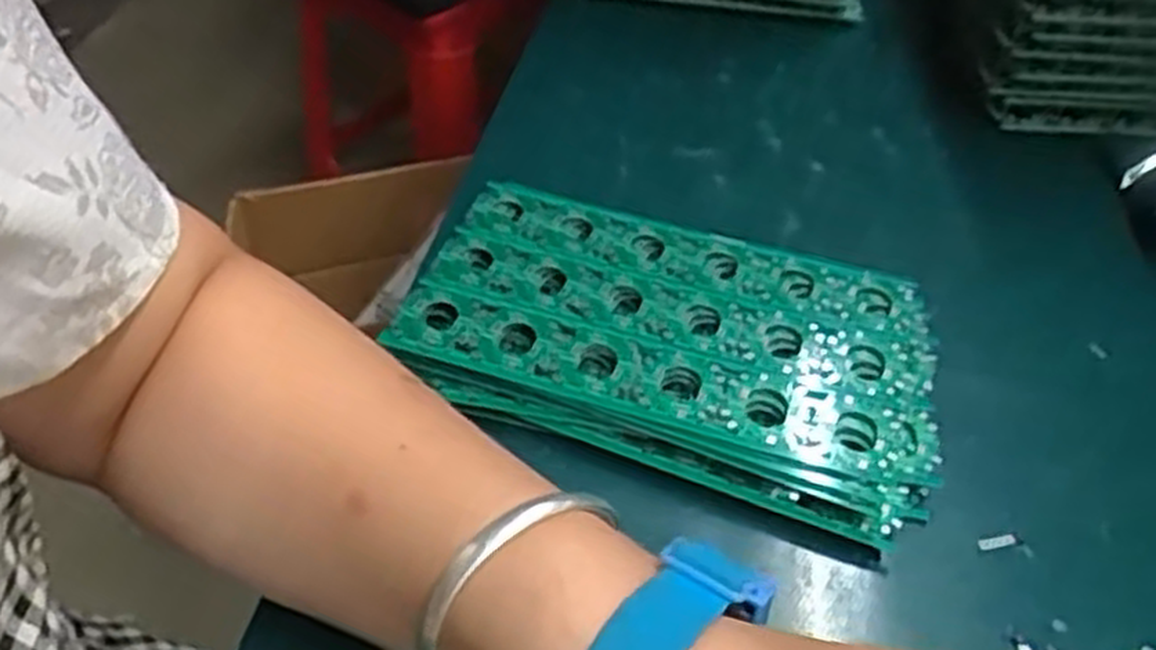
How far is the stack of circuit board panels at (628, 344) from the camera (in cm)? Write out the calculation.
Opposite edges: (409, 290), (940, 470)
Real span ≈ 23.5 cm
Span in pixels = sqrt((940 - 409)^2 + (470 - 290)^2) = 561 px
Focal length ≈ 970 px
Depth = focal length * real span / span in pixels = 970 * 23.5 / 561 = 40.6 cm
